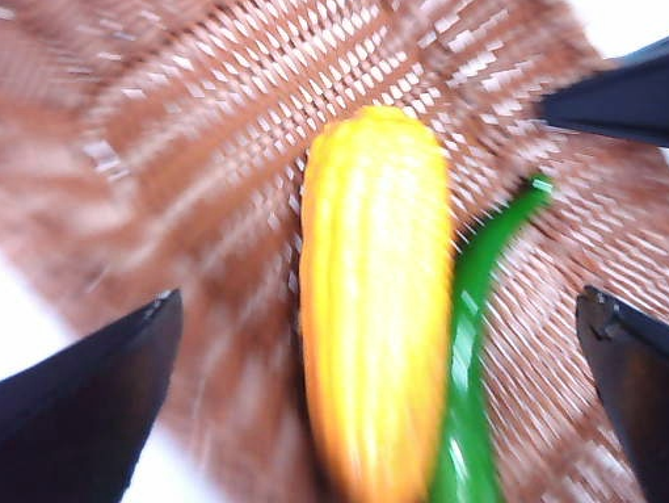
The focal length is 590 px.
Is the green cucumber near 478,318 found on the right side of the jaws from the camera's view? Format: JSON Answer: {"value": true}
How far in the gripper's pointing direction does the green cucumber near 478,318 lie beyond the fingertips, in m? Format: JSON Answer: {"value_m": 0.085}
